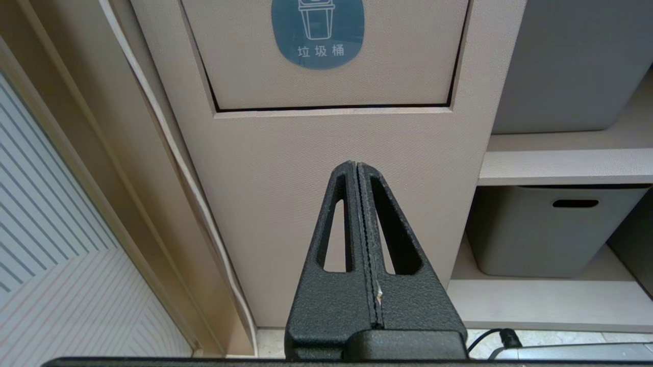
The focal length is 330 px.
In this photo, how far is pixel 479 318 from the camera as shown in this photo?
0.693m

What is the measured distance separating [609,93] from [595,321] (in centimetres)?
49.2

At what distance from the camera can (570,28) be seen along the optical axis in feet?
1.312

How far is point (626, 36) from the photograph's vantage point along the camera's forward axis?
1.324ft

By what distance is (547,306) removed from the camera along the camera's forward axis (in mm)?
703

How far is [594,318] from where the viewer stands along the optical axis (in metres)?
0.680

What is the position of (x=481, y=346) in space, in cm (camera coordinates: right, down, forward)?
(31.9, 32.5, 67.0)

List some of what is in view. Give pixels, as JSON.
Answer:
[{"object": "bin panel", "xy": [327, 153]}, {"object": "blue oval bin icon", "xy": [318, 30]}, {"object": "white cord", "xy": [178, 156]}]

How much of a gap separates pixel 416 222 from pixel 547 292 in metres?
0.445

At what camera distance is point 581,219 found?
1.951ft

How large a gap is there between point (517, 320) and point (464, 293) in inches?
4.48

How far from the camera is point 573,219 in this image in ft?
1.958

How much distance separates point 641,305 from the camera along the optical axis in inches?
27.48

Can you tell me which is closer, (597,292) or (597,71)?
(597,71)

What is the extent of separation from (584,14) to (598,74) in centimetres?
9.5

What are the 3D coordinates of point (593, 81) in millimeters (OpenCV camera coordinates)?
(369, -148, 447)
